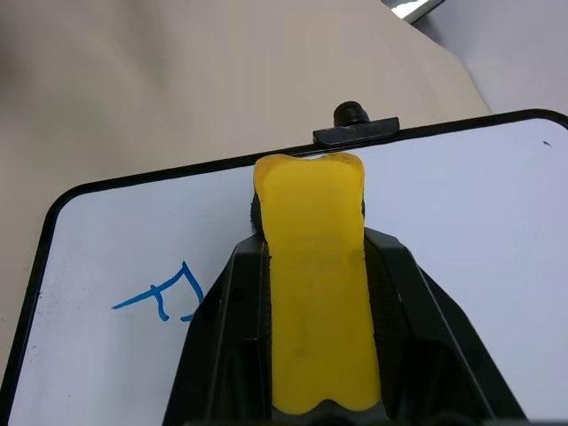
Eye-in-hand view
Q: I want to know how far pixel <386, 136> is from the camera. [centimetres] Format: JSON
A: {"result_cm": 11.8}
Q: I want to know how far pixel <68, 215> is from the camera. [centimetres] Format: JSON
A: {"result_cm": 12.6}
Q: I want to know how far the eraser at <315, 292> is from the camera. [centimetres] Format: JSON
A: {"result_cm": 8.5}
